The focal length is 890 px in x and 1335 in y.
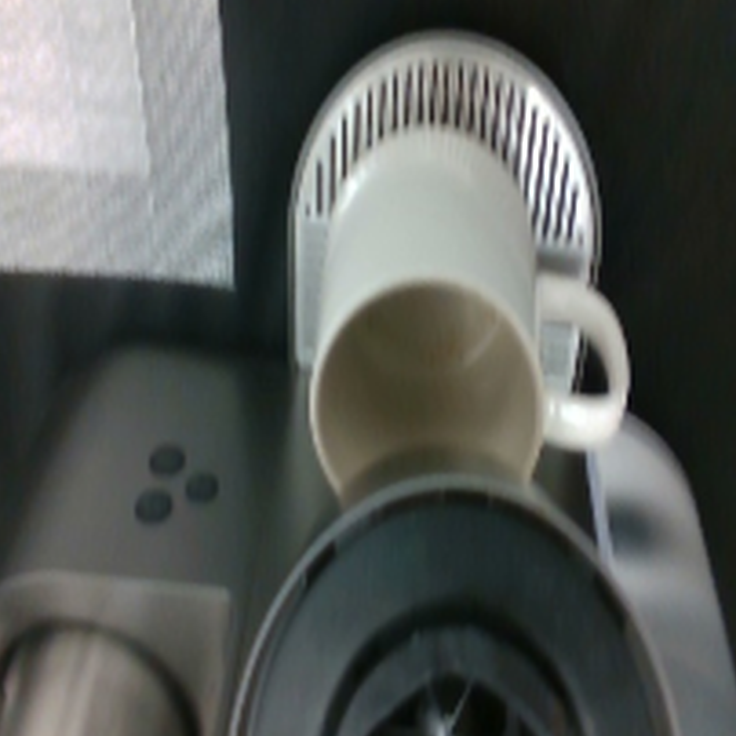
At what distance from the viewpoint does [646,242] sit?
0.446 m

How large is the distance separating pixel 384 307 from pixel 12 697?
0.663 ft

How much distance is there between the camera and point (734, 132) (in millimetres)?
421

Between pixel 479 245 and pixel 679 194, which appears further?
pixel 679 194

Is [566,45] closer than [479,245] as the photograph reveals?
No

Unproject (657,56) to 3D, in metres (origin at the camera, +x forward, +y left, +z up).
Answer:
(0.410, -0.132, 0.095)

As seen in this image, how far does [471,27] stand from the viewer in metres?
0.412

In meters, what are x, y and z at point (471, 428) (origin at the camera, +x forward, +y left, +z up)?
(0.420, -0.049, -0.019)

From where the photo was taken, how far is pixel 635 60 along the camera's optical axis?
0.412 meters

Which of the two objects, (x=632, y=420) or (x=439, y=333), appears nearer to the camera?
(x=439, y=333)

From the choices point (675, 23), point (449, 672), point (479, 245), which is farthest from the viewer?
point (675, 23)

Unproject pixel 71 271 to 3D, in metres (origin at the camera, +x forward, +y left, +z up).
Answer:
(0.483, 0.158, 0.034)

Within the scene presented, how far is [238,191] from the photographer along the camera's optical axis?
454 millimetres

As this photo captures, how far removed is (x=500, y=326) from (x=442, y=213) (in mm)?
74

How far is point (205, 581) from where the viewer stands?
380mm

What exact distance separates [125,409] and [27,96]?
113 millimetres

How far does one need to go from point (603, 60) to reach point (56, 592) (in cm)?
28.9

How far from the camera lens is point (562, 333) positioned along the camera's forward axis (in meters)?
0.443

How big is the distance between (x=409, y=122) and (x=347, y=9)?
0.151ft

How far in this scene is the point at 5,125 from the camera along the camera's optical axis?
1.490 feet

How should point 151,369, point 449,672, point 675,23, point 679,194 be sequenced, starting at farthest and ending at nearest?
point 151,369, point 679,194, point 675,23, point 449,672

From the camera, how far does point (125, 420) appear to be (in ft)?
1.444

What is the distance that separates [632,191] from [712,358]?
0.081 m
